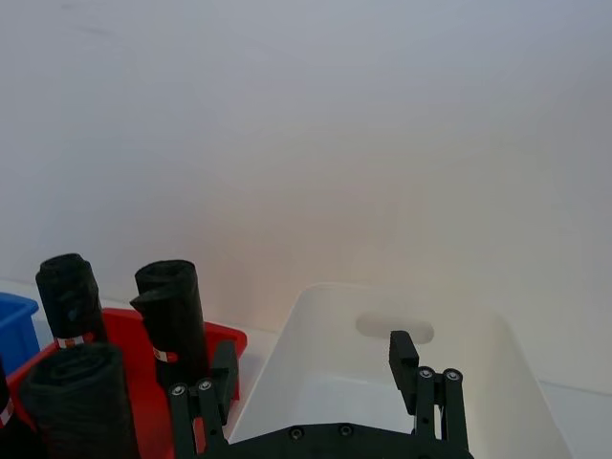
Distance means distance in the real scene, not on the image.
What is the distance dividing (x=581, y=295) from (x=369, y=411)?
0.244m

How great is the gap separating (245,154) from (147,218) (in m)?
0.164

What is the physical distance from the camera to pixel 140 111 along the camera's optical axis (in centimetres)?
42.5

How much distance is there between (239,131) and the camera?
1.328 feet

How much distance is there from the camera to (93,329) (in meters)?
0.335

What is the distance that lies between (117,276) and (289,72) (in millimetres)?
370

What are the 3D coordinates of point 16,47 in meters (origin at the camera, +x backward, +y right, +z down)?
(-0.433, -0.333, -0.212)

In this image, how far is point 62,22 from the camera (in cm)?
40.9

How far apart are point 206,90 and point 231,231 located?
162 millimetres

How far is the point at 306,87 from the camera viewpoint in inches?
14.60

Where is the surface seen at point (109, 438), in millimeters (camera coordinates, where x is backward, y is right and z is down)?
(-215, -112, 120)

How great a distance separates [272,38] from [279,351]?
0.949 feet

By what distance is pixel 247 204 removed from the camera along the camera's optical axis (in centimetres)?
43.5

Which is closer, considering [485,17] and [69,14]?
[485,17]

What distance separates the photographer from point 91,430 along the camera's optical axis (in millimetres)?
205

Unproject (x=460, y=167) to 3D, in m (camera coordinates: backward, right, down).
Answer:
(-0.362, 0.150, -0.060)

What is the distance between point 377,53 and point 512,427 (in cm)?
33.5

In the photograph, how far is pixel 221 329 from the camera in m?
0.392

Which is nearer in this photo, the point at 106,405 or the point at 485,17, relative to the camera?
the point at 106,405

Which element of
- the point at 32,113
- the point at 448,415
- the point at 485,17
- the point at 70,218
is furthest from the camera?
the point at 70,218

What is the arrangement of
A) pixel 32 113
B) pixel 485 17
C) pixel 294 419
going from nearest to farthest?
1. pixel 485 17
2. pixel 294 419
3. pixel 32 113

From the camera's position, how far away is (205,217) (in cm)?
45.6

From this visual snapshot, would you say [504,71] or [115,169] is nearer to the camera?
[504,71]
